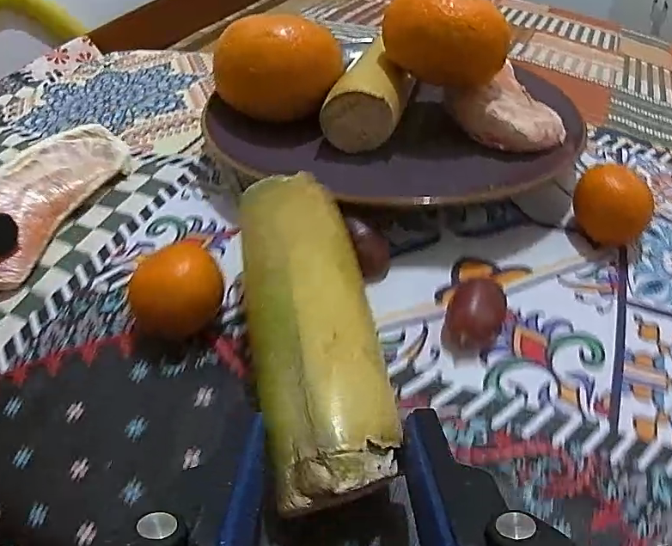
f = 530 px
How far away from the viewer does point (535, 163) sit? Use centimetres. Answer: From the look of it, point (535, 163) is 22.9 cm from the camera.
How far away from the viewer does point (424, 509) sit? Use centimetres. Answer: The depth of point (424, 509) is 8.5 cm.
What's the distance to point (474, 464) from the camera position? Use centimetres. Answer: Point (474, 464) is at a depth of 14.4 cm.
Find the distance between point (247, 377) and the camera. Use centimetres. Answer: Relative to the camera, point (247, 377) sits at a depth of 16.6 cm.
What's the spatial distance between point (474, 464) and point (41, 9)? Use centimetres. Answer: The vector from point (474, 464) to point (41, 9) has a length of 154.7 cm.
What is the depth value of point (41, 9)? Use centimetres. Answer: The scene depth at point (41, 9) is 117.0 cm.
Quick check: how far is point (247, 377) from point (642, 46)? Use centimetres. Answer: A straight line from point (247, 377) to point (642, 46) would be 118.4 cm long.
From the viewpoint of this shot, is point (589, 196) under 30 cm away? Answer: yes
